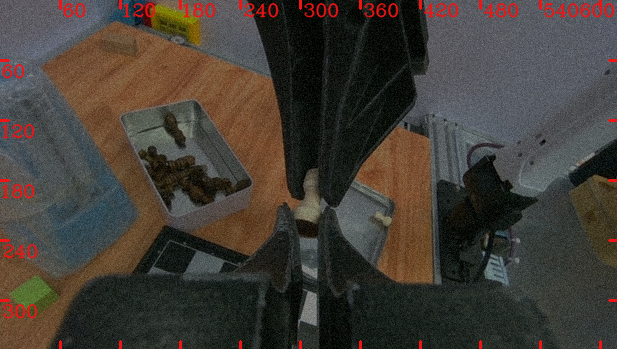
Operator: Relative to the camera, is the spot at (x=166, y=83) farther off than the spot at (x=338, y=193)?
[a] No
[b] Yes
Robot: b
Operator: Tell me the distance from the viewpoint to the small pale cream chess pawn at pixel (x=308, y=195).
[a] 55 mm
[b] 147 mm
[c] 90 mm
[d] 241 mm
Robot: b
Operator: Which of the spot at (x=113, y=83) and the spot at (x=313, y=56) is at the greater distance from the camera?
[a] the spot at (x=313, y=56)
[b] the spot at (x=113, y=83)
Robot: b
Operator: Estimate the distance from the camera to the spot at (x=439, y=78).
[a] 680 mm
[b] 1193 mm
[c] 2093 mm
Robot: a
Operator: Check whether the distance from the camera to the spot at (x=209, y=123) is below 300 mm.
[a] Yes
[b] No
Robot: b
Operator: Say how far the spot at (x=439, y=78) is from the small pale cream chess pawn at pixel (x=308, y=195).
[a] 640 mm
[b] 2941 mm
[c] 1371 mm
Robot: a
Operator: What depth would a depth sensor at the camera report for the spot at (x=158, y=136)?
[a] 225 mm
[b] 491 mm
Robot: b
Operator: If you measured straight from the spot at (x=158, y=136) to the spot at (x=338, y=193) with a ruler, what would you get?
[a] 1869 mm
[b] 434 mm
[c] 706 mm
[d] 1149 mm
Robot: b
